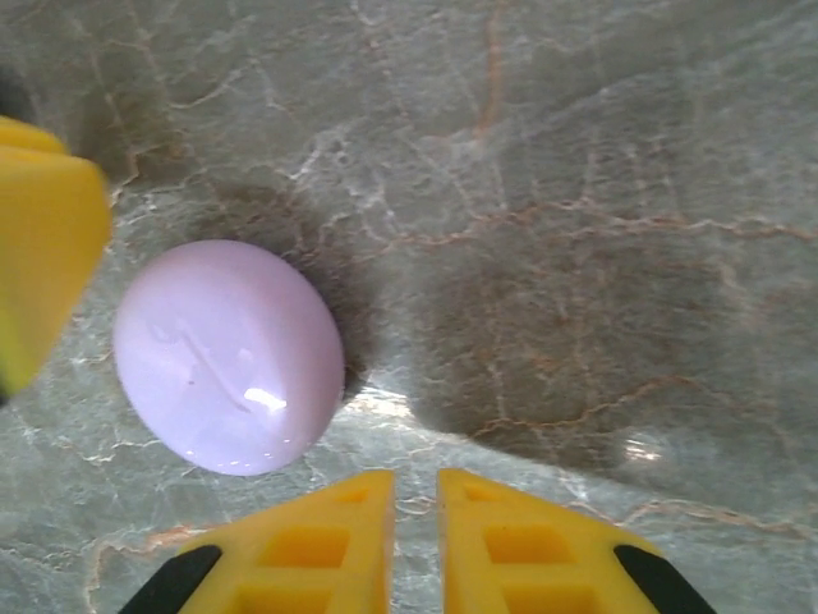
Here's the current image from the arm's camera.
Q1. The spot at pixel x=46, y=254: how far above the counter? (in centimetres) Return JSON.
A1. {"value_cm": 3.4}

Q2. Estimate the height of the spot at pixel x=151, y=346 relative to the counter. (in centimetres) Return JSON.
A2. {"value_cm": 2.0}

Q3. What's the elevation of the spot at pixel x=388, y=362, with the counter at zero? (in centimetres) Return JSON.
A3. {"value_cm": 0.0}

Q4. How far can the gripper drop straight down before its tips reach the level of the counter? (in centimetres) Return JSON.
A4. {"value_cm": 1.5}

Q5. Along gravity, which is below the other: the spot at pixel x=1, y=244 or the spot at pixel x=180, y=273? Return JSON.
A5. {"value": "spot at pixel x=180, y=273"}

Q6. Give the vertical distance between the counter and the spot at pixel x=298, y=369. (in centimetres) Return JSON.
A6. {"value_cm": 1.7}

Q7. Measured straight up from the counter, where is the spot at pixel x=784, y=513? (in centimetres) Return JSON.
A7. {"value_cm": 0.0}

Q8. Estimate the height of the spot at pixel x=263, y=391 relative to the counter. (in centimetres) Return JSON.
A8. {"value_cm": 2.0}

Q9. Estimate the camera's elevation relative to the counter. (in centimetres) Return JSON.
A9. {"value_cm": 9.0}

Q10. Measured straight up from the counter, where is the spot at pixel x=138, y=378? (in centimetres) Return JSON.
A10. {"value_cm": 2.0}

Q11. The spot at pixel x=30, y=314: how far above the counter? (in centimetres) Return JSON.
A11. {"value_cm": 4.0}

